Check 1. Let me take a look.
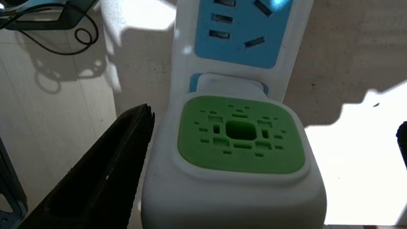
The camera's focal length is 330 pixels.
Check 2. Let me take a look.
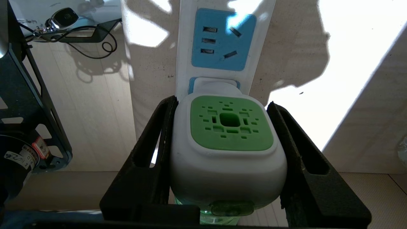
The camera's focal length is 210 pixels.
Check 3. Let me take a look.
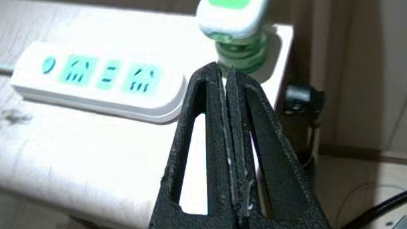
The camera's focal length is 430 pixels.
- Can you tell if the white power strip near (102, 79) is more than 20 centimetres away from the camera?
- yes
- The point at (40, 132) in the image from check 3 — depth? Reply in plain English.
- Looks like 41.4 centimetres.
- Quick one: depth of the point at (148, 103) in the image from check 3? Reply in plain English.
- Approximately 37.9 centimetres.
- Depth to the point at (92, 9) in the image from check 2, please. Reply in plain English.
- The depth is 63.8 centimetres.
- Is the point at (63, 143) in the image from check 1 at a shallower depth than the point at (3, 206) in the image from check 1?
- no
